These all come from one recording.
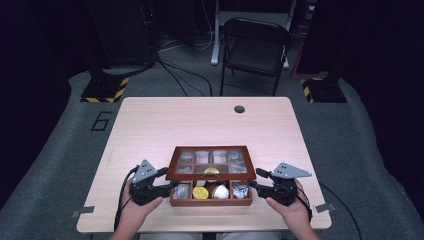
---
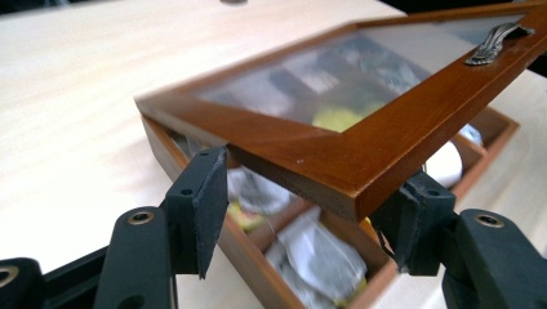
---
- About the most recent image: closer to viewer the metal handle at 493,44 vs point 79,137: The metal handle at 493,44
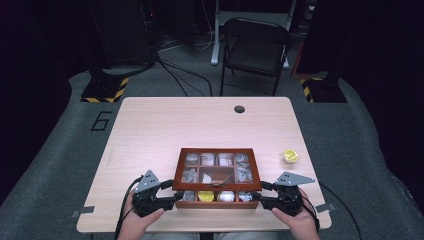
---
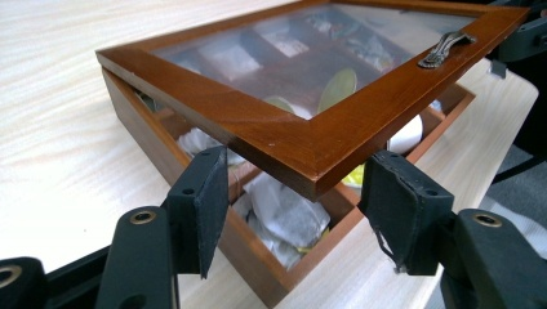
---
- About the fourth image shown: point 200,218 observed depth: 2.8 inches
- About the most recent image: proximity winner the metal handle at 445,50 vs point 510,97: The metal handle at 445,50
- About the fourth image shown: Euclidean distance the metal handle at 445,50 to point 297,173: 5.0 inches
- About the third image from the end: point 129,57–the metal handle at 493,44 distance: 14.0 inches
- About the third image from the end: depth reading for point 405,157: 2.8 inches
